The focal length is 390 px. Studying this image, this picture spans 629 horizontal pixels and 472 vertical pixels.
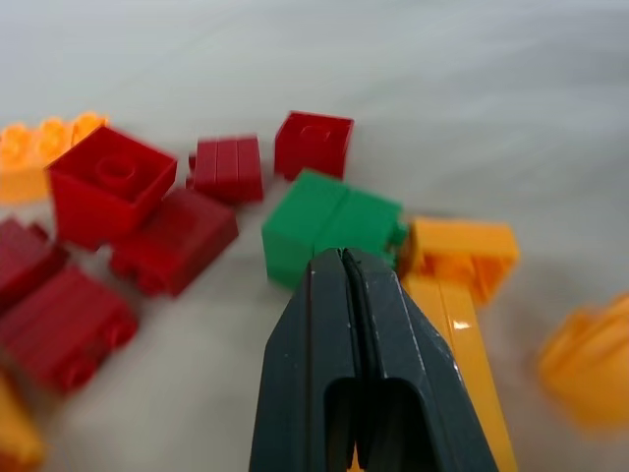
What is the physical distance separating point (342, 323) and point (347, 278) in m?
0.012

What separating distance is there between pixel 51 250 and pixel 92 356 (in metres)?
0.042

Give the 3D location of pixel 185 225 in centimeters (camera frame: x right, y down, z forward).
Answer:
(-4.9, -0.5, 14.6)

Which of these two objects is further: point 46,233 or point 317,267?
point 46,233

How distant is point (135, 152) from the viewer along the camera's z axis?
0.466 feet

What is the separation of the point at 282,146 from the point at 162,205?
0.190 feet

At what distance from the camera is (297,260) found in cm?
13.7

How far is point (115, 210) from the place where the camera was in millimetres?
132

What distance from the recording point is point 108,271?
154 mm

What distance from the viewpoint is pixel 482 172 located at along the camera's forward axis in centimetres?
19.0

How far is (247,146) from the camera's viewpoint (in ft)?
0.587

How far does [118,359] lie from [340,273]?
96mm

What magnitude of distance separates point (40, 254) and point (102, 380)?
49 mm

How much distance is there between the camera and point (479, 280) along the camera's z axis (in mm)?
132

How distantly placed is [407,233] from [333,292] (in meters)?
0.074

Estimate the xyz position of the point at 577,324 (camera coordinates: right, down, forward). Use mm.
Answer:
(78, 26, 114)

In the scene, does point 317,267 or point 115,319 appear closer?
point 317,267

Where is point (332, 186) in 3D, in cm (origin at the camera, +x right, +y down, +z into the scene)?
(0.7, -2.0, 14.8)

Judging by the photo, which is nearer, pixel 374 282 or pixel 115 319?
pixel 374 282

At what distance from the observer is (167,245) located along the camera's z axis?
0.140 metres

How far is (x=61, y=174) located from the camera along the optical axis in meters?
0.127
